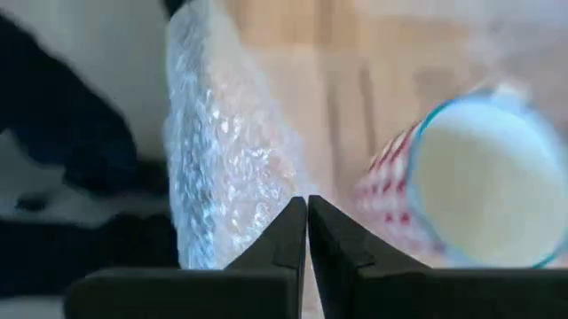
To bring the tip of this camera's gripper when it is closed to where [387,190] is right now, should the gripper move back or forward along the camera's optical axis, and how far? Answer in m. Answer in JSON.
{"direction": "forward", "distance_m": 0.061}

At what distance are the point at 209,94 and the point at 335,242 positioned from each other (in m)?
0.20

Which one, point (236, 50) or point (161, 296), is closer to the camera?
point (161, 296)

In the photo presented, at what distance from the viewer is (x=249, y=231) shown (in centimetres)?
21.1

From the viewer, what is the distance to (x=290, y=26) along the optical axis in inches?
10.32

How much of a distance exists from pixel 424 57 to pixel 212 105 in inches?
7.91

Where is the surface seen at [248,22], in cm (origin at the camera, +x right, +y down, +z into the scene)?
(-3.1, -12.5, 25.9)

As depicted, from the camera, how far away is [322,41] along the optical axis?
0.26 metres

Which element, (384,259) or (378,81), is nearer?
(384,259)

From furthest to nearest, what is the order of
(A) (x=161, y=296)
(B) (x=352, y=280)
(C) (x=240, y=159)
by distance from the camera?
1. (C) (x=240, y=159)
2. (B) (x=352, y=280)
3. (A) (x=161, y=296)

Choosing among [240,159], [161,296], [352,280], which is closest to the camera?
[161,296]

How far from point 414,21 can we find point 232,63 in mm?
182

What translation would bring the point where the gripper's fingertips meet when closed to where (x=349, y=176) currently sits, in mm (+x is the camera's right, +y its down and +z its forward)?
(42, -6, 121)

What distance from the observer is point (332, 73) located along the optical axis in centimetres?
25.4

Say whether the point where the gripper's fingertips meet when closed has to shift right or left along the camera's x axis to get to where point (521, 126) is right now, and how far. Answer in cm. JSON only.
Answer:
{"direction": "right", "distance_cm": 10.8}

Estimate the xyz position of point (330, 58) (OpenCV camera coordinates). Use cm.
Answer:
(4.2, -9.2, 25.8)

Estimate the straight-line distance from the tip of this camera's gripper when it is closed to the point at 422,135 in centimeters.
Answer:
7.3

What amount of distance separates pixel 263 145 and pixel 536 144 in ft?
0.55

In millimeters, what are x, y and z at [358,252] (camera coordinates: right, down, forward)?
(17, 20, 64)

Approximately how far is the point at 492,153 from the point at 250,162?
15.4cm

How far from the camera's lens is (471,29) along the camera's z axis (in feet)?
0.94

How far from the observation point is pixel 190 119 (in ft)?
0.75

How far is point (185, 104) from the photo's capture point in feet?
0.77

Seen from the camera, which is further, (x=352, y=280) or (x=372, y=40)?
(x=372, y=40)

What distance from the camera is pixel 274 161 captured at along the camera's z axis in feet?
0.74

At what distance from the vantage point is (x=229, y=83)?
241mm

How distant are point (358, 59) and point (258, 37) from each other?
3.60 inches
